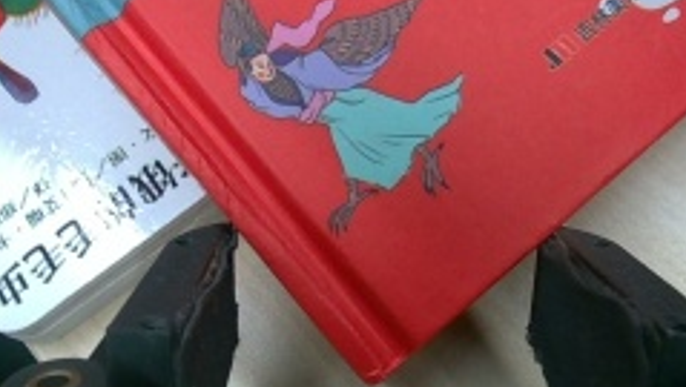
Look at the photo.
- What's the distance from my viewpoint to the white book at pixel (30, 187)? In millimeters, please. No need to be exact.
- Looks like 128mm.
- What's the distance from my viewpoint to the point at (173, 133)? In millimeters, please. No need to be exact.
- Looks like 84mm.
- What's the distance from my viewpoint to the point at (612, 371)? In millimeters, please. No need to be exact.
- Looks like 71mm.
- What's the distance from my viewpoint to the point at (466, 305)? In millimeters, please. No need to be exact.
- Looks like 82mm.
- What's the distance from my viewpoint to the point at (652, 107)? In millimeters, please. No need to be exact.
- Looks like 87mm.
